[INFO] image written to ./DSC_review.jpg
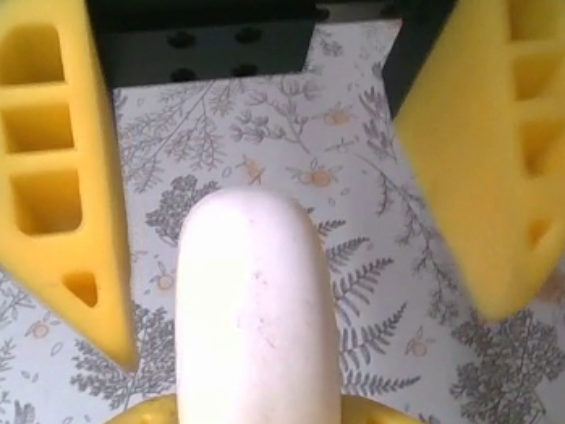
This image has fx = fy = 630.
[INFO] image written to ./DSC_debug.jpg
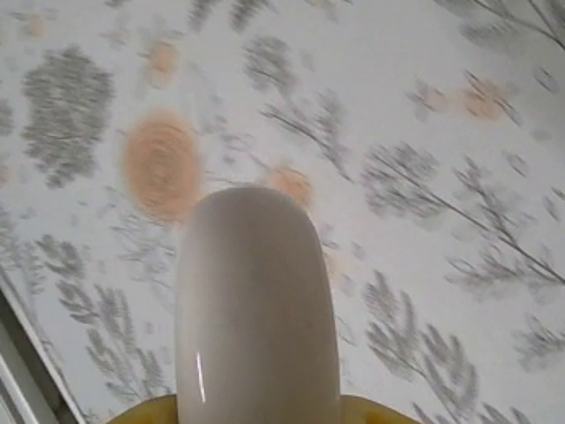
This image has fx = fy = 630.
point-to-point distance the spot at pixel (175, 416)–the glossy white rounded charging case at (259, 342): 2.0 cm
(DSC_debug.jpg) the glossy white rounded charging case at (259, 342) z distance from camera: 7.5 cm
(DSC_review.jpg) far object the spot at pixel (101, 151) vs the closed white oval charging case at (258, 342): the spot at pixel (101, 151)
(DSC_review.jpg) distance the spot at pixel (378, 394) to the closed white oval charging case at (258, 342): 27.2 cm
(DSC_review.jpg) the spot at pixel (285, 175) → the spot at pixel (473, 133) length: 29.1 cm
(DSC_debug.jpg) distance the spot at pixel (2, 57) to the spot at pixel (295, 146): 16.4 cm
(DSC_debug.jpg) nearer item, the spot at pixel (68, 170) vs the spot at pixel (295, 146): the spot at pixel (295, 146)
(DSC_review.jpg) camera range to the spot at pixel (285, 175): 41.1 cm
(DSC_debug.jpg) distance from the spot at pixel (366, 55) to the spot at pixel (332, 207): 4.9 cm
